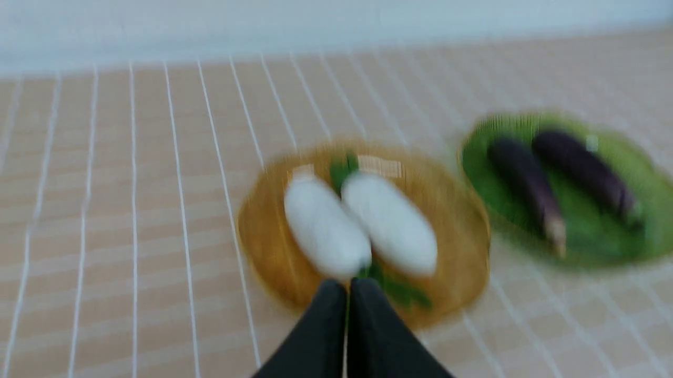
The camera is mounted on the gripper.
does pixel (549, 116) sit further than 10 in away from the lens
yes
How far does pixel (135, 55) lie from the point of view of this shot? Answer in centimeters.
69.9
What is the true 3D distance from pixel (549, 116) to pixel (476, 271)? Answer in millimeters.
277
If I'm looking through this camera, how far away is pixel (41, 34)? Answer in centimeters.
63.7
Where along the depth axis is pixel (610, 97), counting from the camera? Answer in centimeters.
75.9
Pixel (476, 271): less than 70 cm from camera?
yes
